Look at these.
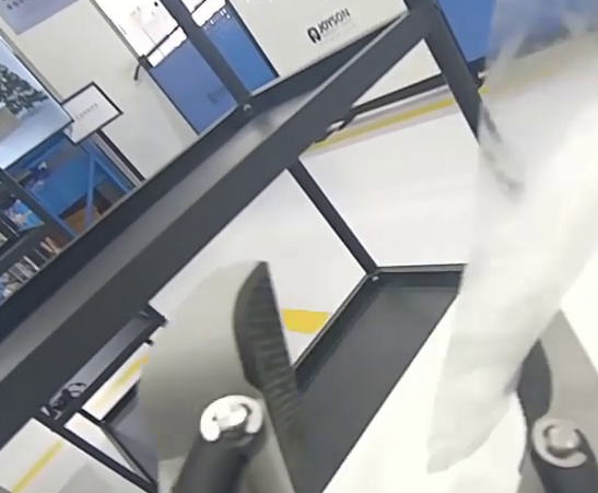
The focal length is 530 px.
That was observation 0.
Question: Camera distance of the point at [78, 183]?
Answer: ~3.88 metres

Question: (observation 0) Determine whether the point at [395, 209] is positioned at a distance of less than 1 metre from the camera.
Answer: No

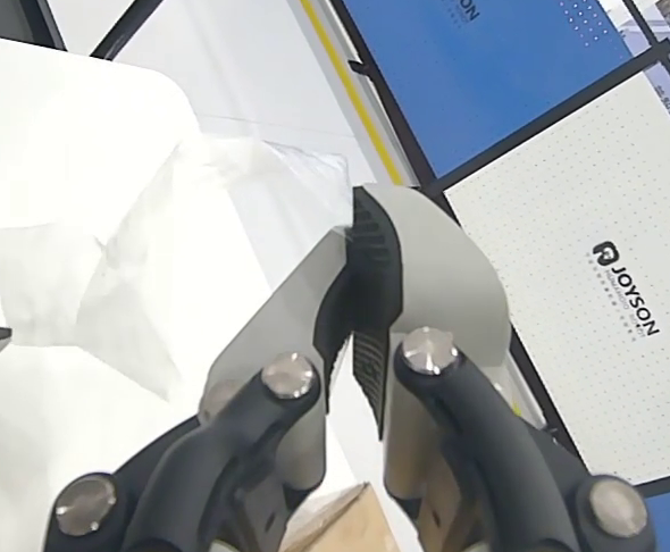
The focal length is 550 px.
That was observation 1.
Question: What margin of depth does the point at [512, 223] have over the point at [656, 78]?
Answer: ~0.36 metres

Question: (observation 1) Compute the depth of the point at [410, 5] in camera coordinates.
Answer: ~2.30 metres

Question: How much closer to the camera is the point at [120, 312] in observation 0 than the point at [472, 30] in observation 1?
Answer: 1.83 metres

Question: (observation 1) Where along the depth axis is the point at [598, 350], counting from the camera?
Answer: ~2.14 metres

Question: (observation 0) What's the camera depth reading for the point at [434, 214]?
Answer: ~1.76 metres

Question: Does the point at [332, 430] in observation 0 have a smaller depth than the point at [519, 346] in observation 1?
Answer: Yes

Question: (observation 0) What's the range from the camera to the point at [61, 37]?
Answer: ~4.10 metres

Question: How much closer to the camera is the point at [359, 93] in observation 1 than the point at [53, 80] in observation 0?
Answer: 1.62 metres

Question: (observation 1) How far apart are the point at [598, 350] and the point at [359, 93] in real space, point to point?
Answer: ~1.46 metres

